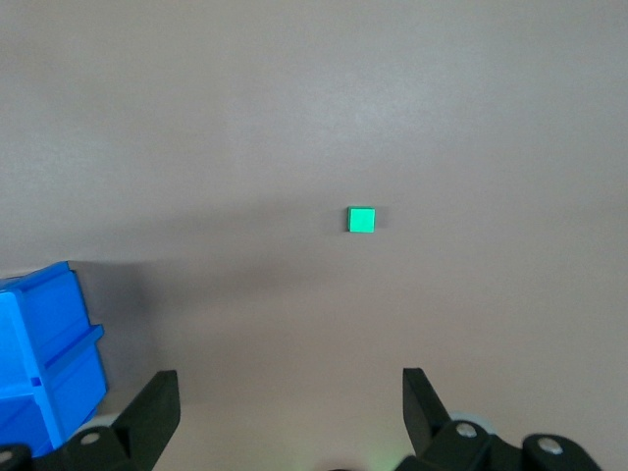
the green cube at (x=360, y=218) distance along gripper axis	405mm
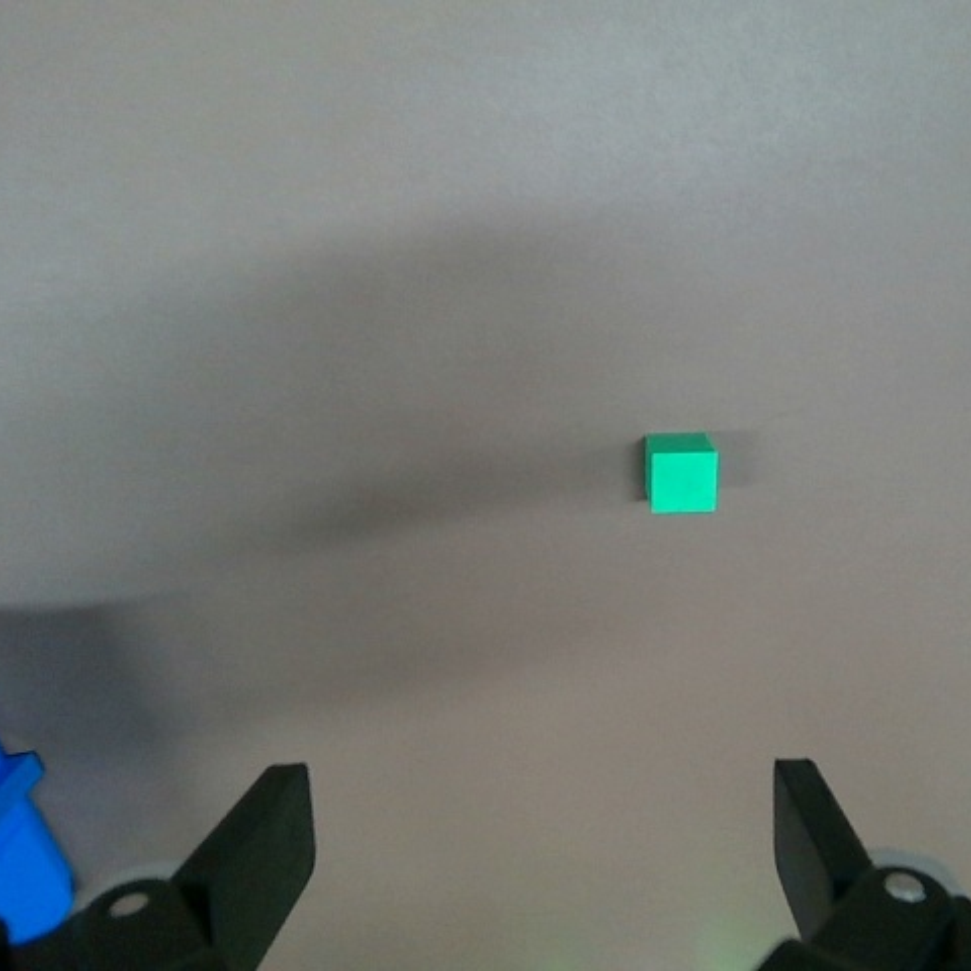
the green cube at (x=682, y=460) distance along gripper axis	264mm
